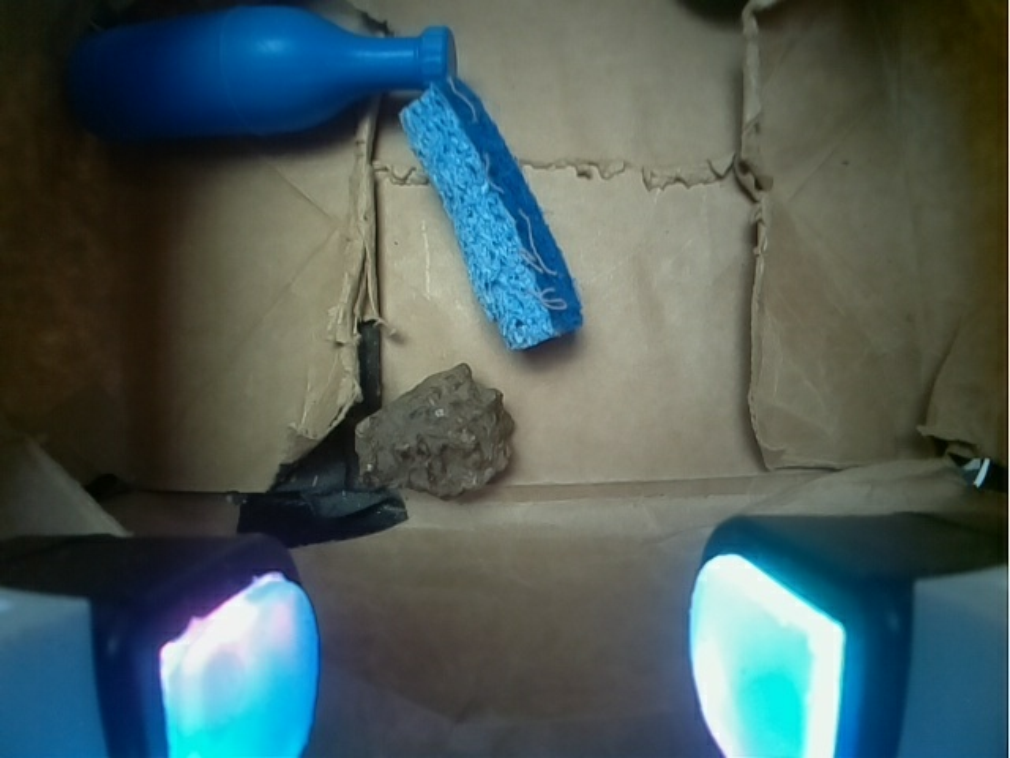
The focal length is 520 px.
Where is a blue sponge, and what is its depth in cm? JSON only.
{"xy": [494, 220], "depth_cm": 12.4}
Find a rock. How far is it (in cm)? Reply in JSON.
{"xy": [437, 431], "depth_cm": 12.7}
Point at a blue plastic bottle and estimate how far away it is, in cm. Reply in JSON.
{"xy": [237, 70], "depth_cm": 13.0}
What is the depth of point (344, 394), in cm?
13.1
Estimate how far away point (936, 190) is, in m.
0.133
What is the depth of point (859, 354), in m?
0.138
